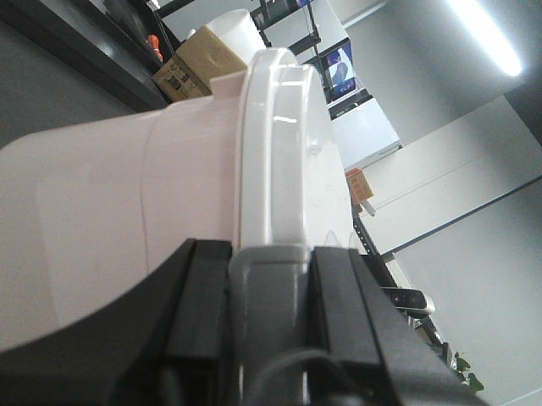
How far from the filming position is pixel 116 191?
14.6cm

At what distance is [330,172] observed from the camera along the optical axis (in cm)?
17.4

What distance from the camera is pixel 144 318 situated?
0.248ft

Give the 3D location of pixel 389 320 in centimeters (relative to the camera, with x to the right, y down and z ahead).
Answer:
(2.5, 2.6, 8.2)

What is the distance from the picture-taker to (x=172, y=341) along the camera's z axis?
74mm

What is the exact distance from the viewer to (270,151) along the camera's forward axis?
0.378 ft

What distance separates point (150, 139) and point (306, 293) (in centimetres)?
8.3

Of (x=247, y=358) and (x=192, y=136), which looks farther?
(x=192, y=136)

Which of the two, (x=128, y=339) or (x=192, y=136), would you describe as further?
(x=192, y=136)

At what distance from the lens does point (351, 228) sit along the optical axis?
8.31 inches

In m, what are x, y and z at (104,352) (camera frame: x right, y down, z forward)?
(-0.024, 0.026, 0.065)

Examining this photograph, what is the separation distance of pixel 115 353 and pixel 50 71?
2.787ft

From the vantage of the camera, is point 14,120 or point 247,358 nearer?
point 247,358

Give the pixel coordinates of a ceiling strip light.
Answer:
[483, 35]

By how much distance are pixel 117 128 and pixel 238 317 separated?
9.7 cm

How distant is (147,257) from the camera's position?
0.465 ft

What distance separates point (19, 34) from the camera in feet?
2.404

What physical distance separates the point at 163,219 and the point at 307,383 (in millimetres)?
75
